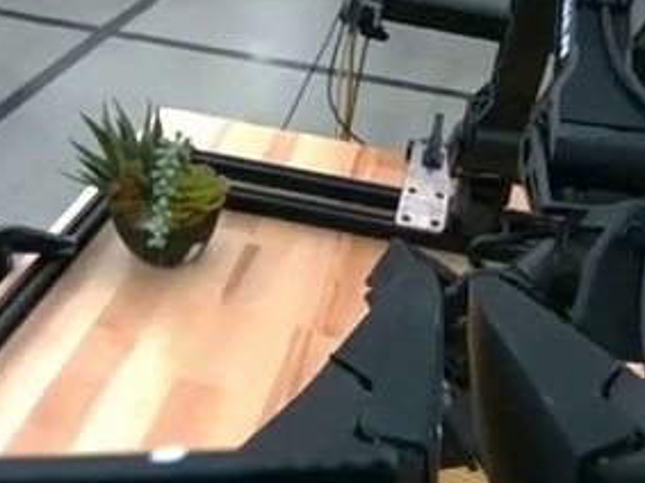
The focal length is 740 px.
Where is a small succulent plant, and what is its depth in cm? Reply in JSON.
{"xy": [165, 190], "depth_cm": 64.5}
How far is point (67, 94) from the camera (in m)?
2.63
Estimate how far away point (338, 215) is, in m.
0.77
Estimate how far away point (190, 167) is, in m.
0.68
